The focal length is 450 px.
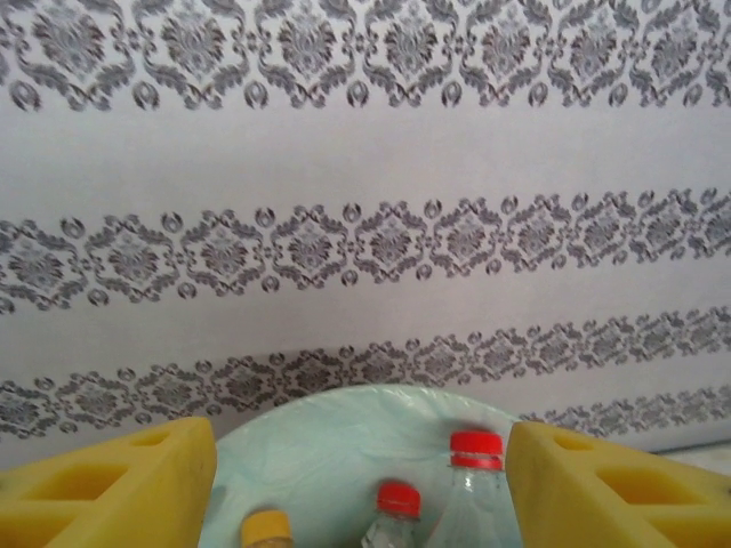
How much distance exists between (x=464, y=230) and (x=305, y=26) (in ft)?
0.583

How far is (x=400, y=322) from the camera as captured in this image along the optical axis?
0.383 metres

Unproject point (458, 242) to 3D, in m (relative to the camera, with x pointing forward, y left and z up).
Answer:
(0.346, -0.077, 0.027)

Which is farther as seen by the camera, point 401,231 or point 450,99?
point 401,231

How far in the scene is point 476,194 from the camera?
0.325 meters

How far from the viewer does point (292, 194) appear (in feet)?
0.977

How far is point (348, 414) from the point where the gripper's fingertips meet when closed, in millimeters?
189

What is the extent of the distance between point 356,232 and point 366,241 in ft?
0.036

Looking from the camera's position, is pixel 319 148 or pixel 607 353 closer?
pixel 319 148

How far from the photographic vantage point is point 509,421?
259 mm

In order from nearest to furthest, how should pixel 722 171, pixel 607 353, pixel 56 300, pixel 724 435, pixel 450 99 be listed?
pixel 450 99 → pixel 56 300 → pixel 722 171 → pixel 607 353 → pixel 724 435

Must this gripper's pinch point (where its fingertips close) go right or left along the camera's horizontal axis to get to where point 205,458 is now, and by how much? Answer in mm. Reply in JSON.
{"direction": "left", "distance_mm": 31}

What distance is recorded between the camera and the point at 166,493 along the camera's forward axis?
0.073 metres

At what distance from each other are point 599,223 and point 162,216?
33.0cm

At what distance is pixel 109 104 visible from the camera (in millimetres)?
245

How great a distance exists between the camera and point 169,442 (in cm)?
7.8

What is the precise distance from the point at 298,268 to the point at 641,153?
26.8 centimetres

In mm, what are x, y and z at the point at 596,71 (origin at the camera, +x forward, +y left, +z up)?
(288, -155, 134)

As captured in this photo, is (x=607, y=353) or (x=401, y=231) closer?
(x=401, y=231)

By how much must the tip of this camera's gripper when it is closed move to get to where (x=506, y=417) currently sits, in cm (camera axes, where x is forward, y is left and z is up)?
(16.6, -8.6, -4.7)

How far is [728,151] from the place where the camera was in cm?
34.4

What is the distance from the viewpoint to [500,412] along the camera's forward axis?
26.2cm

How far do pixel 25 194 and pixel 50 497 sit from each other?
0.262 metres

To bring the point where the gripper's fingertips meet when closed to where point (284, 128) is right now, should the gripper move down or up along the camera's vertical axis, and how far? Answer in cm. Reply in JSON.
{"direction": "up", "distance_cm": 12.5}

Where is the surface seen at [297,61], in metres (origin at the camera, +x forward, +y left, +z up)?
(0.252, 0.034, 0.122)

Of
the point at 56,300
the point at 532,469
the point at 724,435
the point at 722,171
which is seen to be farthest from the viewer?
the point at 724,435

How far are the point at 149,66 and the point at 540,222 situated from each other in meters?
0.287
